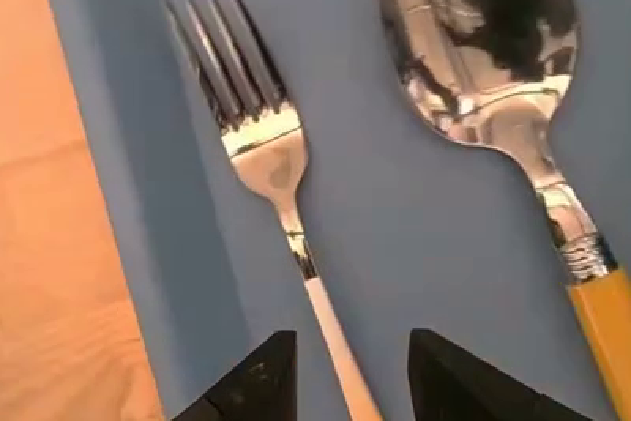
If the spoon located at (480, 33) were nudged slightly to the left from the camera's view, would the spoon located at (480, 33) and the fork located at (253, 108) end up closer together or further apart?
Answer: closer together
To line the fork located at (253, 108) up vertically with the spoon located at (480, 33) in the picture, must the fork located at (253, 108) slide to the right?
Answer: yes
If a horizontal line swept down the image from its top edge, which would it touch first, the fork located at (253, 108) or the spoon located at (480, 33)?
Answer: the spoon
